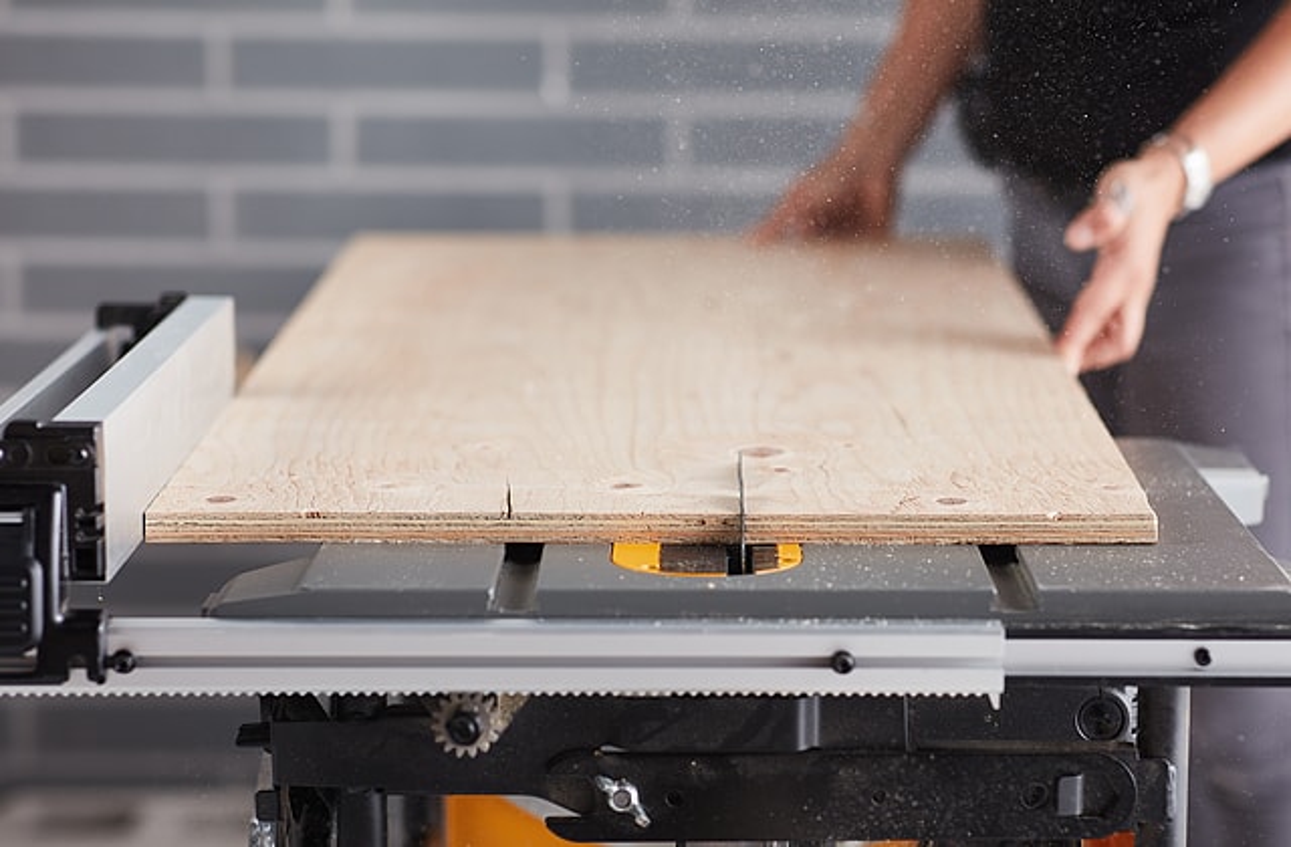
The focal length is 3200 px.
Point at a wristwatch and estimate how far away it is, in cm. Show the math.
Location: (1191, 168)
Opposite edges: (1172, 134), (1205, 204)
Size in the image = √((1205 - 1172)² + (204 - 134)²) = 77 px
True size ≈ 4.5 cm
Distance = focal length · true size / size in the image = 3200 · 4.5 / 77 = 187.0 cm
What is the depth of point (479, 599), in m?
1.565
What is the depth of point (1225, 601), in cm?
156.3
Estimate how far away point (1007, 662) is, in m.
1.561
